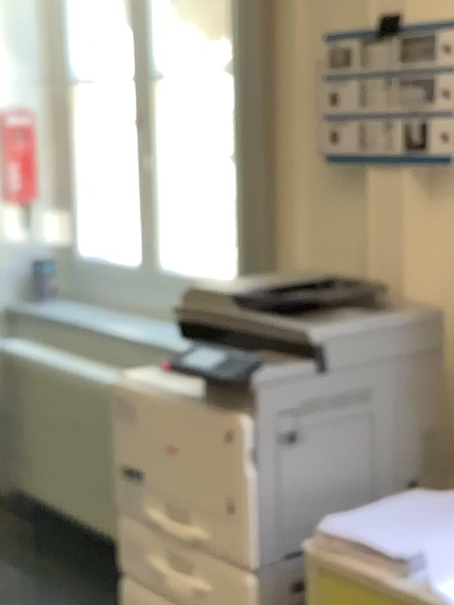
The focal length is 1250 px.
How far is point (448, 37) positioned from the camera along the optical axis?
2665mm

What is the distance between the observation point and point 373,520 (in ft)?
7.67

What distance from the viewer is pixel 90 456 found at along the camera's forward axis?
460cm

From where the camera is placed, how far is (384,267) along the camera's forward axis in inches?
112

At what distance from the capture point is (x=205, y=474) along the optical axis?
2439mm

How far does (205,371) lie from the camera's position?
8.02ft

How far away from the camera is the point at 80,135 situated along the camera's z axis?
4840 mm

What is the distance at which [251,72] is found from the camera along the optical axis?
3156 mm
